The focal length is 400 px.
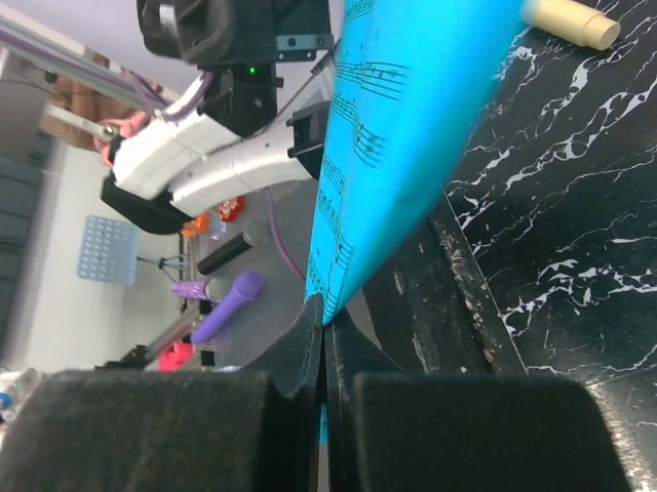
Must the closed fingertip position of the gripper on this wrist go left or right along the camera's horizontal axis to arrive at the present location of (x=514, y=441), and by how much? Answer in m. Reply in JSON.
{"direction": "right", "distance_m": 0.016}

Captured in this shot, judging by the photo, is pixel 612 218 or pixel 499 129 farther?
pixel 499 129

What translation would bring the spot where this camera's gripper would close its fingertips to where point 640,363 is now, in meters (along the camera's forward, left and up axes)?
(0.165, -0.247, -0.070)

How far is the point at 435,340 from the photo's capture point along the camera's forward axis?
1.469 ft

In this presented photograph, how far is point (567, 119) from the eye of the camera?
1.321 ft

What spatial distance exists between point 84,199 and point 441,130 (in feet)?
9.127

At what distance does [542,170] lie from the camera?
0.408 m

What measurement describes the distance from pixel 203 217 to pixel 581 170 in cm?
71.6

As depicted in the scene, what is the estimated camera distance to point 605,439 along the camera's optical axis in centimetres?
3.1

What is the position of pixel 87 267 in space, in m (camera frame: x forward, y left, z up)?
(2.087, 1.261, -0.089)

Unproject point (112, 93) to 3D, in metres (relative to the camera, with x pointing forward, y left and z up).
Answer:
(0.692, 0.376, 0.272)

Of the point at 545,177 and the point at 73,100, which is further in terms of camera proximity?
the point at 73,100

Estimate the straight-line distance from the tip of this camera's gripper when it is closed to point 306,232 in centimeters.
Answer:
51.3

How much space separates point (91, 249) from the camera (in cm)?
214.1

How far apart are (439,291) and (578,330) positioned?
14.7 cm

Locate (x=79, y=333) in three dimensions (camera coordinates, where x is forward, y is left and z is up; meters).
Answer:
(2.046, 1.280, -0.429)

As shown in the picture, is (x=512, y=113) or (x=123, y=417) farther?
(x=512, y=113)

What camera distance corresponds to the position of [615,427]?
315mm

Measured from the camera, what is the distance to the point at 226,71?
362 millimetres

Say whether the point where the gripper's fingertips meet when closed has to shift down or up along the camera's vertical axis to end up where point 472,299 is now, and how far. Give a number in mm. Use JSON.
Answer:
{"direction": "down", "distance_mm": 34}

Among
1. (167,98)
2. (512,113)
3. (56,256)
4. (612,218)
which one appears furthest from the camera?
(56,256)

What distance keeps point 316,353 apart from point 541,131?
1.391ft

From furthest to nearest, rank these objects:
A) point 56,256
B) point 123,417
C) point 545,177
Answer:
point 56,256, point 545,177, point 123,417

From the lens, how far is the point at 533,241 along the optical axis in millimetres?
398

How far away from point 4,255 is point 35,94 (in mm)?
1553

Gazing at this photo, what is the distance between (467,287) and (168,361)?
27.01 inches

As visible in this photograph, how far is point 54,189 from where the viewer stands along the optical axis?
91.08 inches
